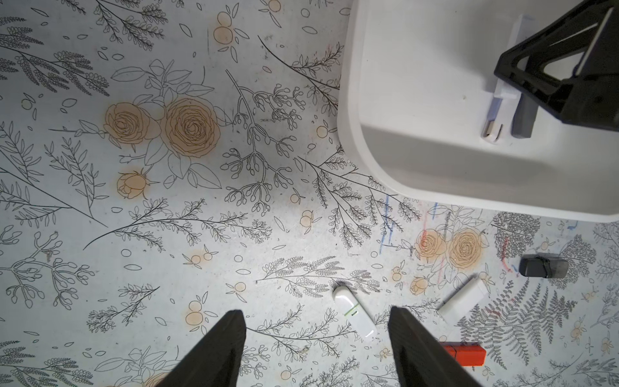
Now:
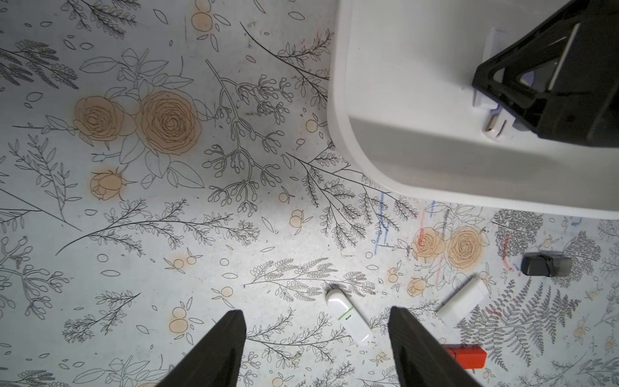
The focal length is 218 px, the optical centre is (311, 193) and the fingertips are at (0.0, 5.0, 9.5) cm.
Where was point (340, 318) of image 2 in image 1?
[346, 314]
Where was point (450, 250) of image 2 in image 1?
[451, 250]
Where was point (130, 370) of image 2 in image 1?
[148, 360]
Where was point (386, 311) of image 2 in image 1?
[389, 308]
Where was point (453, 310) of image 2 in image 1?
[454, 308]
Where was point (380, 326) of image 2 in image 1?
[383, 322]
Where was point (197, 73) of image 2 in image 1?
[217, 82]
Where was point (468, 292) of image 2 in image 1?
[469, 292]
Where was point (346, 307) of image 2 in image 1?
[352, 304]
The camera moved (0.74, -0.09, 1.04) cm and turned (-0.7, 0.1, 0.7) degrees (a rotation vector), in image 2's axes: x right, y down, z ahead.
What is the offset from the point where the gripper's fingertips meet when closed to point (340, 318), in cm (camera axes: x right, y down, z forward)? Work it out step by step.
Match in image 1: (346, 314)
Lens distortion: small
Without the rotation = (346, 314) rotated by (0.7, -0.1, -0.7) degrees = (347, 310)
Parallax in y = 310 − 318 = -8 px, too small to triangulate
Depth ≈ 18.1 cm
Right of the camera ≈ 2.4 cm
Down from the camera ≈ 9.8 cm
From the fingertips = (right, down, depth) − fingertips = (2.4, 9.8, 18.1) − (0.0, 5.0, 9.5) = (2.4, 4.8, 8.6) cm
Is that point where the fingertips would close? no
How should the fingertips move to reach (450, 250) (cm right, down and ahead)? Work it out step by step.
Match in image 1: (451, 250)
Lens distortion: small
Without the rotation = (451, 250) rotated by (0.7, -0.1, -0.7) degrees = (451, 245)
Parallax in y = 245 − 250 = -5 px, too small to triangulate
Depth ≈ 19.7 cm
Right of the camera ≈ 12.5 cm
Down from the camera ≈ 4.8 cm
From the fingertips = (right, down, depth) − fingertips = (12.5, 4.8, 19.7) − (0.0, 5.0, 9.5) = (12.5, -0.2, 10.2) cm
Is that point where the fingertips would close? no
